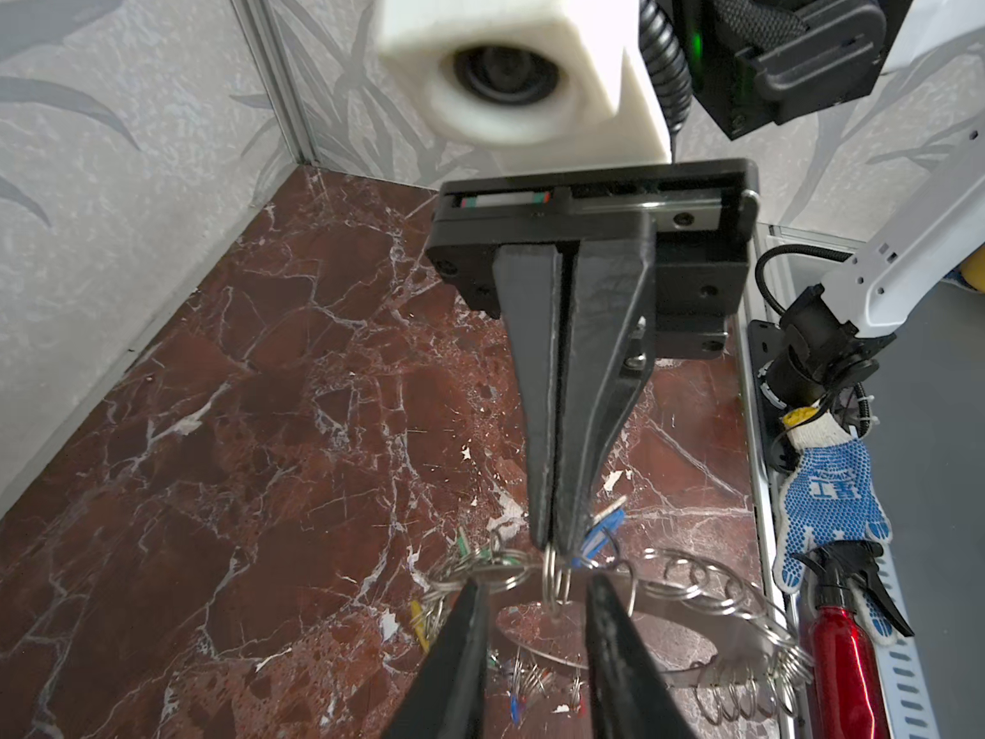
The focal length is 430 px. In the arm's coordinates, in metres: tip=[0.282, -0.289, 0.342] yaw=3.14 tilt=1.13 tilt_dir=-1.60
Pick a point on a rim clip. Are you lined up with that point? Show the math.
Rim clip: pixel (552, 578)
Where the gripper would land if lowered vertically: (517, 685)
Gap right in the image ≈ 0.006 m
Gap up in the image ≈ 0.009 m
Image right, in the arm's axes = (cos(yaw), sin(yaw)) = (cos(3.14), sin(3.14)) = (-1.000, 0.002)
Image up, in the arm's axes = (-sin(yaw), cos(yaw)) = (-0.002, -1.000)
Move = gap right × image right + gap up × image up = 0.006 × (-1.000, 0.002) + 0.009 × (-0.002, -1.000) = (-0.006, -0.009) m
Goal = tip + move = (0.282, -0.289) + (-0.006, -0.009) = (0.276, -0.298) m
Length of the move = √((-0.006)² + (-0.009)²) = 0.011 m
Lined up (within 0.02 m)? 0.011 < 0.02, so yes
